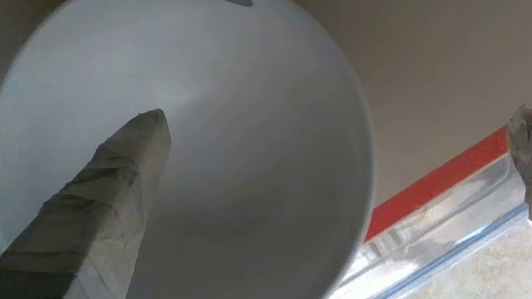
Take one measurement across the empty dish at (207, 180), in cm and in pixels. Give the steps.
Actual size ~ 11.8 cm
Opposite edges: (41, 26), (329, 293)
Size in the image = sqrt((329 - 41)**2 + (293 - 26)**2) = 393 px
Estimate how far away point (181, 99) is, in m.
0.17
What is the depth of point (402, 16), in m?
0.20
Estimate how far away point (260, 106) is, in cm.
16.7
